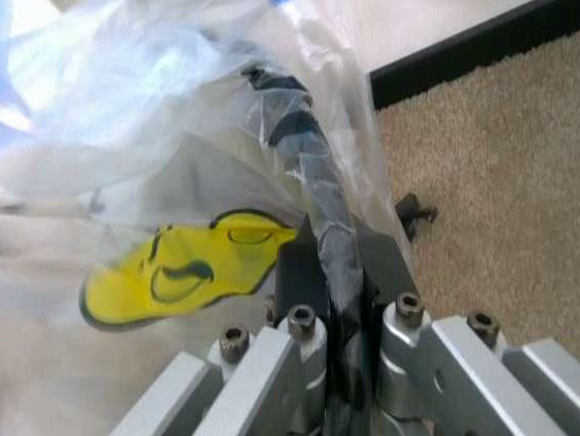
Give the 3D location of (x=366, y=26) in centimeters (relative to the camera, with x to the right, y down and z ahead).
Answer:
(9.1, -16.9, 39.8)

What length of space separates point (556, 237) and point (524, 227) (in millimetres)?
27

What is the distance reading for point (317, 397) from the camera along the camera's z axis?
3.51 inches

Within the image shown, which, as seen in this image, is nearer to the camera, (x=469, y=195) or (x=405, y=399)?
(x=405, y=399)

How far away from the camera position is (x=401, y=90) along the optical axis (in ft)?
1.469

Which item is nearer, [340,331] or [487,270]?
[340,331]

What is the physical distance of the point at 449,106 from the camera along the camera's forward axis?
0.426 m

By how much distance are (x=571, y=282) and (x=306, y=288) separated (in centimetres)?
33.2

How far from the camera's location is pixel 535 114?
1.242 feet

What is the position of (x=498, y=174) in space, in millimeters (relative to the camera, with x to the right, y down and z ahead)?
(233, -36, 371)

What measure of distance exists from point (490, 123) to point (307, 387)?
1.328 ft

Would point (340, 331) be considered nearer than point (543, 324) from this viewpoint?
Yes

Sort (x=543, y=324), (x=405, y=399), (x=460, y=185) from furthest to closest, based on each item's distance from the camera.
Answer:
(x=460, y=185)
(x=543, y=324)
(x=405, y=399)

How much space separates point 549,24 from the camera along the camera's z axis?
15.31 inches

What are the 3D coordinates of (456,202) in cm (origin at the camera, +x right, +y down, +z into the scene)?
(18.9, -1.3, 37.9)

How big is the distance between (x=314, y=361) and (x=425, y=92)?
430 mm

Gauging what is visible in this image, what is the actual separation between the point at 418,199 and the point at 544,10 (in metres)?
0.211

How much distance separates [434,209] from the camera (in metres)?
0.386

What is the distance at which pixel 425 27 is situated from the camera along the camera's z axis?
1.302 feet

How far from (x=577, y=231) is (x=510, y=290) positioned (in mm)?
78

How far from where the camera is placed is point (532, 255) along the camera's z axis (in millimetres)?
328

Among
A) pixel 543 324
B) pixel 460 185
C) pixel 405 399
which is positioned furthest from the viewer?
pixel 460 185

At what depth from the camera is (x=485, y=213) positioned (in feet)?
1.185
